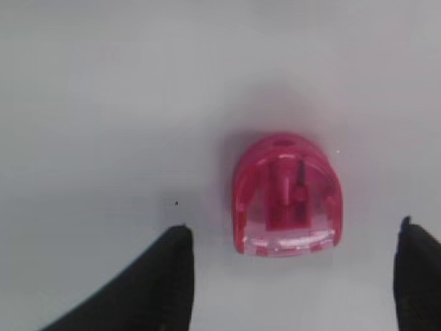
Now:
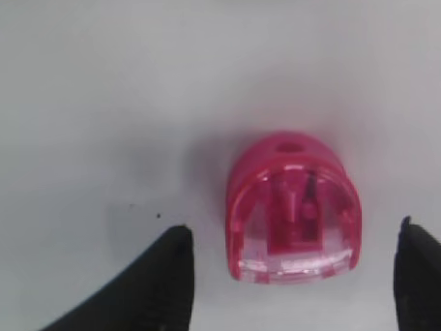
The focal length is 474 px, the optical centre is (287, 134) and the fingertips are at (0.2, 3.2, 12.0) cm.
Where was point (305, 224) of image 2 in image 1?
[296, 205]
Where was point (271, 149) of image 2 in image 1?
[269, 144]
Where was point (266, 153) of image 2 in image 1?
[265, 147]
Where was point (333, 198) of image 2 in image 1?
[319, 184]
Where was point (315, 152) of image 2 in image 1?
[304, 145]
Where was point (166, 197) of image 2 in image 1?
[185, 189]
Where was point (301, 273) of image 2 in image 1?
[294, 248]
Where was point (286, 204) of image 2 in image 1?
[281, 188]
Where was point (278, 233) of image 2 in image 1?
[274, 213]
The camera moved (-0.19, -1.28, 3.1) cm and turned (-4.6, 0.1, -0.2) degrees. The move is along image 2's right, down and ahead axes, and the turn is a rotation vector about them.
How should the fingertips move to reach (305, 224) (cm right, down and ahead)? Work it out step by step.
Match in image 1: (296, 205)
Lens distortion: small
Without the rotation = (296, 205) rotated by (4.6, -0.1, 0.2) degrees = (295, 166)
Shift in y = 166 - 224 = -58 px
Pixels from centre = 166 - 134 = 32 px
Depth = (focal length * move down - pixels from centre * move ahead) / shift = (474 * (-1.28) - 32 * 3.1) / (-58) = (-606.72 - 99.2) / (-58) = -705.92 / (-58) = 12.2 cm
Right of the camera = (x - centre x) * depth / focal length = (305 - 287) * 12.2 / 474 = 0.5 cm
Down from the camera = (y - centre y) * depth / focal length = (224 - 134) * 12.2 / 474 = 2.3 cm
Offset = (right, down, depth) - fingertips = (0.5, 2.3, 12.2) - (0.2, 3.2, 12.0) = (0.3, -0.9, 0.2) cm
Between the fingers? yes
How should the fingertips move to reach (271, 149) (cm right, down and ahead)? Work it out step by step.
Match in image 1: (269, 144)
Lens distortion: small
Without the rotation = (269, 144) rotated by (4.6, -0.1, 0.2) degrees = (268, 106)
Shift in y = 106 - 149 = -43 px
Pixels from centre = 106 - 134 = -28 px
Depth = (focal length * move down - pixels from centre * move ahead) / shift = (474 * (-1.28) - (-28) * 3.1) / (-43) = (-606.72 - (-86.8)) / (-43) = -519.92 / (-43) = 12.1 cm
Right of the camera = (x - centre x) * depth / focal length = (271 - 287) * 12.1 / 474 = -0.4 cm
Down from the camera = (y - centre y) * depth / focal length = (149 - 134) * 12.1 / 474 = 0.4 cm
Offset = (right, down, depth) - fingertips = (-0.4, 0.4, 12.1) - (0.2, 3.2, 12.0) = (-0.6, -2.8, 0.1) cm
Between the fingers? no
